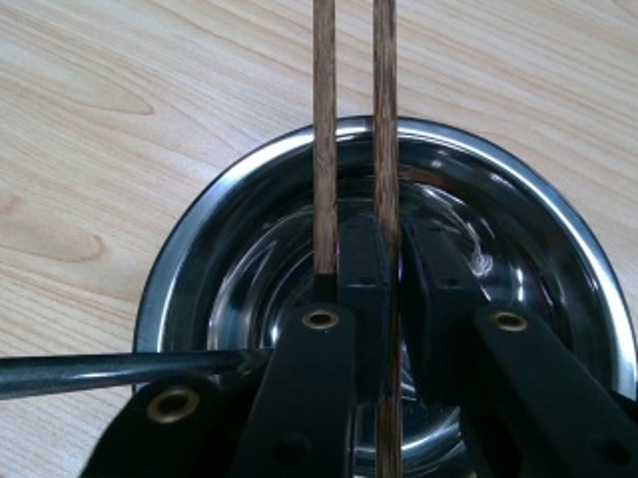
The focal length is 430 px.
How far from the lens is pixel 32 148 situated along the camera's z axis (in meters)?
0.194

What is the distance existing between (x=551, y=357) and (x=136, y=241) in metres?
0.162

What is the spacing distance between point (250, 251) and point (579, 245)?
0.103m

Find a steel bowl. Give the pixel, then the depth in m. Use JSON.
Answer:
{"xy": [232, 247], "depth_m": 0.139}

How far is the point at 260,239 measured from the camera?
0.146 m

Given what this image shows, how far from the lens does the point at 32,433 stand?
161mm

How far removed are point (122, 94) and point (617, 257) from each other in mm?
230

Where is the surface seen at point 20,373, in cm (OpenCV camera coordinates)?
(-6.5, 3.0, 10.0)

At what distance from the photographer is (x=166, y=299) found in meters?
0.123

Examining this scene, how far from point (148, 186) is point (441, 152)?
0.123 metres

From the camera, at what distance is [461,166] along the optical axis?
13.6 centimetres

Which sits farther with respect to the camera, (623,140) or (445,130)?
(623,140)

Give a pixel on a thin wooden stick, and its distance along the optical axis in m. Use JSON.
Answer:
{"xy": [385, 120], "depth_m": 0.110}

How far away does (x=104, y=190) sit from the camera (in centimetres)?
18.8

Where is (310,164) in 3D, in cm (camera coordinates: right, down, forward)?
(-0.2, -2.2, 13.1)

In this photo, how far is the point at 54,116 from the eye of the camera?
0.653 feet

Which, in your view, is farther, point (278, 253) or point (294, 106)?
point (294, 106)

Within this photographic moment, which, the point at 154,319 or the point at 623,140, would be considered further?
the point at 623,140

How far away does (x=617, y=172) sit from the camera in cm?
18.7

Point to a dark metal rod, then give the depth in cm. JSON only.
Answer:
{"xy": [82, 375], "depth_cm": 9.5}
